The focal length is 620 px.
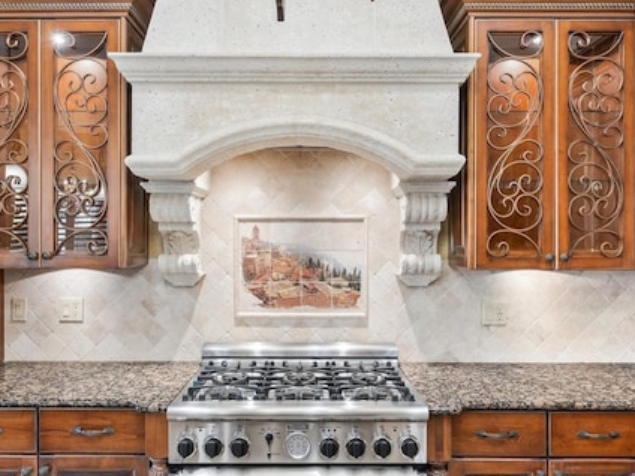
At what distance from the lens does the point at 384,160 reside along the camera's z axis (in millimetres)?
2496

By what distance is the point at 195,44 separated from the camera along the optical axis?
2457 millimetres

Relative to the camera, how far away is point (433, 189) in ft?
8.47

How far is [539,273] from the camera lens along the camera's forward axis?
2.91 meters

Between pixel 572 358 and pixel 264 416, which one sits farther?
pixel 572 358

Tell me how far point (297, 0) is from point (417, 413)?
5.41 ft

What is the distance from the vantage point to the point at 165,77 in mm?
2434

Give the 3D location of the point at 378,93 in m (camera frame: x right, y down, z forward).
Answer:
(0.24, -0.57, 2.47)

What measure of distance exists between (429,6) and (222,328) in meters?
1.67

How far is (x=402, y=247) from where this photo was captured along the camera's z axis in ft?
9.26

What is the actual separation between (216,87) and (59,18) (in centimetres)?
74

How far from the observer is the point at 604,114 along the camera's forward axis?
2.58 metres

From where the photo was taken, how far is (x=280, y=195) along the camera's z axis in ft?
9.50

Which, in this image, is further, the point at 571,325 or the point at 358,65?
the point at 571,325

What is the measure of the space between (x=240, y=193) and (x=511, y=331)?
1422mm

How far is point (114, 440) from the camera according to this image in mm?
2231

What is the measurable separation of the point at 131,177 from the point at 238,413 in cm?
111

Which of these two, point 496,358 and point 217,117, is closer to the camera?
point 217,117

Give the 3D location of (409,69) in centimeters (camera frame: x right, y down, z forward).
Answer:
(36, -66, 243)

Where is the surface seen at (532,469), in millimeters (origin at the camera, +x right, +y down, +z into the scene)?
(767, 827, 2230)

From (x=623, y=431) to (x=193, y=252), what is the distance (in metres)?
1.84
